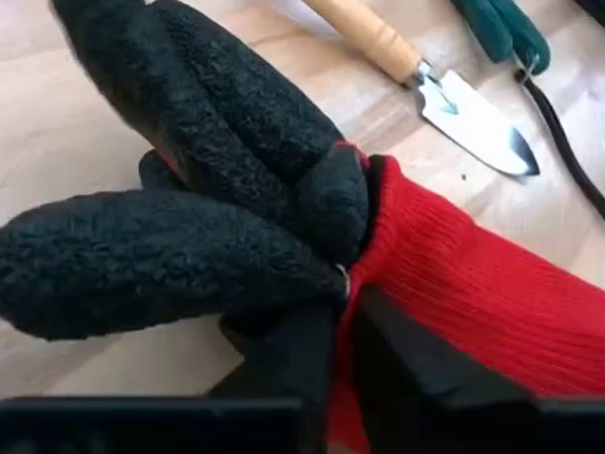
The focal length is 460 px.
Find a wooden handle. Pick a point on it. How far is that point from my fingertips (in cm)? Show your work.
Where the fingertips would meet: pixel (337, 303), depth: about 10.9 cm
Wooden handle: pixel (360, 25), depth: about 21.2 cm
Forward = object depth - fingertip depth = 21.2 - 10.9 = 10.3 cm
Right of the fingertips: about 2.1 cm
Down from the fingertips: about -11.2 cm
Straight-line distance = sqrt(forward^2 + right^2 + down^2) = sqrt(10.3^2 + 2.1^2 + (-11.2)^2) = 15.4 cm
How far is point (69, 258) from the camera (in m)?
0.07
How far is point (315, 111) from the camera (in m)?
0.11
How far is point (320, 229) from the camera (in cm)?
9.5
